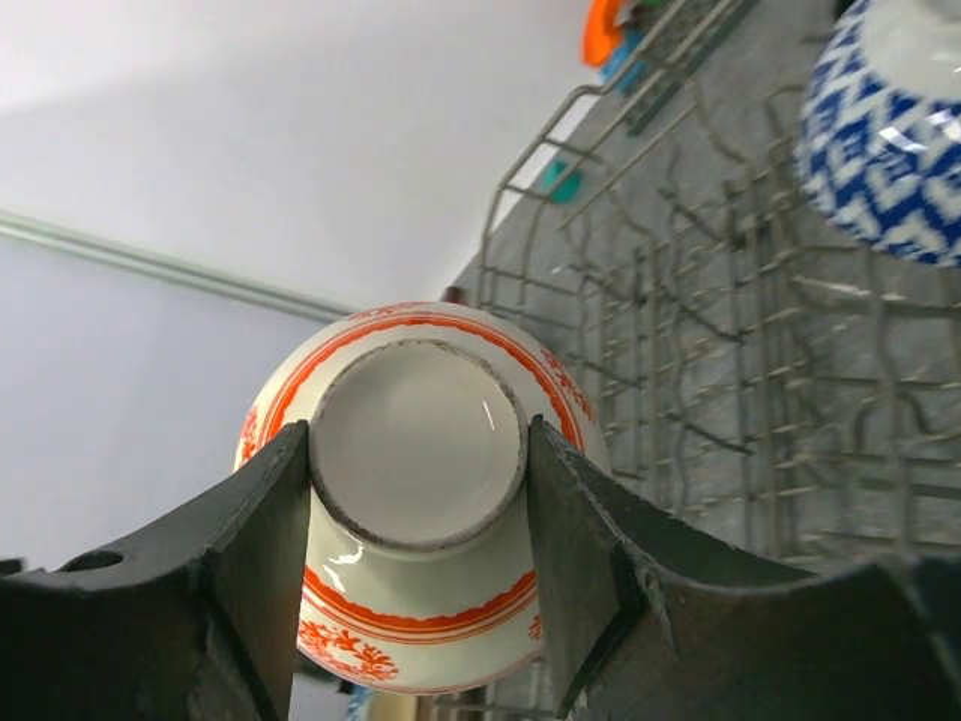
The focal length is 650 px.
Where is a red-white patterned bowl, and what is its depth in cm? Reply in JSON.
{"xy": [421, 382], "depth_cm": 14.5}
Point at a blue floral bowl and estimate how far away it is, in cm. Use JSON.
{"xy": [934, 131], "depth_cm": 17.3}
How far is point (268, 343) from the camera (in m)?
1.035
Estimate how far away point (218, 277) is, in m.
1.022
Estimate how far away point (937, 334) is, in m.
0.243
